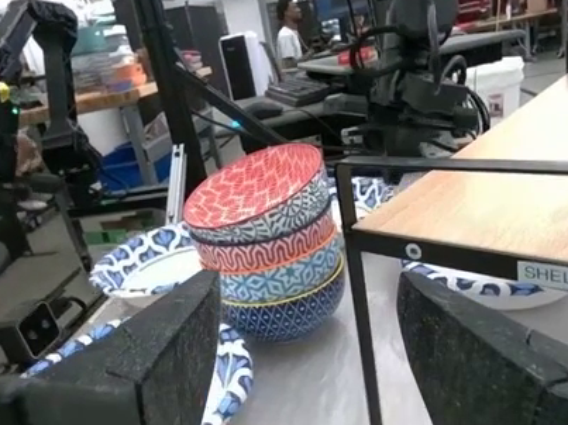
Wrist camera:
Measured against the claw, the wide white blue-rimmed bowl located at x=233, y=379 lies left.
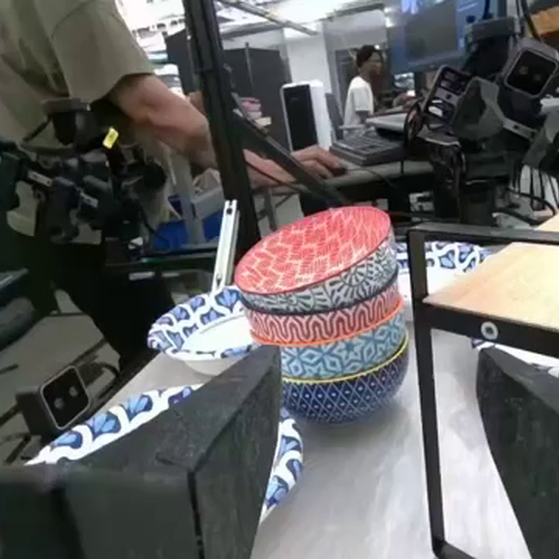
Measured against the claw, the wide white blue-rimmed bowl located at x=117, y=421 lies left.
